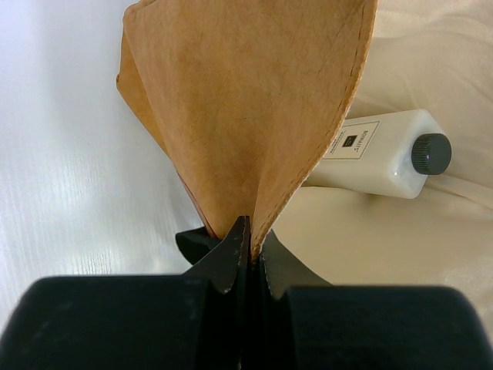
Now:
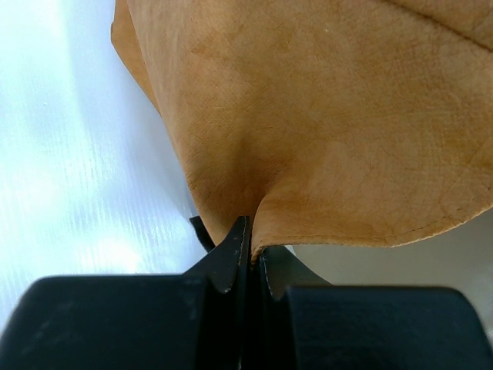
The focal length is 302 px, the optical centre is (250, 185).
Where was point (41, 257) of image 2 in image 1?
[82, 265]
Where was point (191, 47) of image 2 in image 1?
moved
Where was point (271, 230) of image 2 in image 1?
moved
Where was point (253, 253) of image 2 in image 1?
on the gripper
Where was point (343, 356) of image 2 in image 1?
on the gripper
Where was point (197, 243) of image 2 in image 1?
hidden
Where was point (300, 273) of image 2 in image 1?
on the gripper
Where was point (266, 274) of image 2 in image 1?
on the gripper
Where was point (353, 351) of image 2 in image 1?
on the gripper
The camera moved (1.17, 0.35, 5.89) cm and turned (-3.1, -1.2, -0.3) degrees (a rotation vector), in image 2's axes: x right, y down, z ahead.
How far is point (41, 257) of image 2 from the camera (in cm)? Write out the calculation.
In image 1: (82, 265)
Lens distortion: small
Without the rotation = (82, 265) rotated by (3.1, 1.2, 0.3) degrees = (92, 246)
Parallax in x = 92 - 41 = 51 px
Pixels from centre = 92 - 250 = -158 px
Depth = (focal length × move right - pixels from centre × move ahead) / parallax = (302 × 1.17 - (-158) × 5.89) / 51 = (353.34 - (-930.62)) / 51 = 1283.96 / 51 = 25.2 cm
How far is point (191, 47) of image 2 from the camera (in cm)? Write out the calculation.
In image 1: it moved, so can't triangulate
Depth ≈ 14.7 cm
